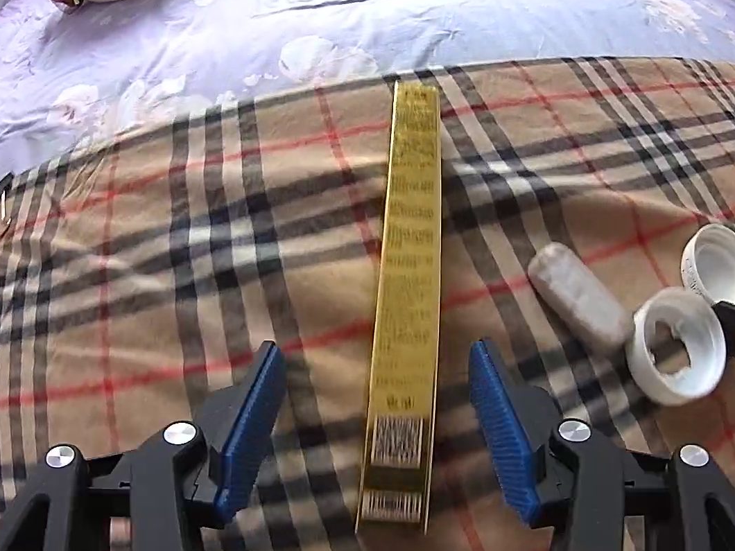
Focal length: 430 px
What's the depth of the small pale wrapper at <575, 294> in this frame? Answer in centimetres. Roughly is fine. Leave out the unit. 13
Check whether the width of the long yellow box at <406, 299> is under 3 cm. (Y/N) Y.
Which is farther from the spot the photo was taken from, the long yellow box at <406, 299> or the plaid blanket at <172, 272>? plaid blanket
camera to the whole cup at <722, 265> distance pls
Answer in centimetres. Roughly is fine. Leave out the unit. 13
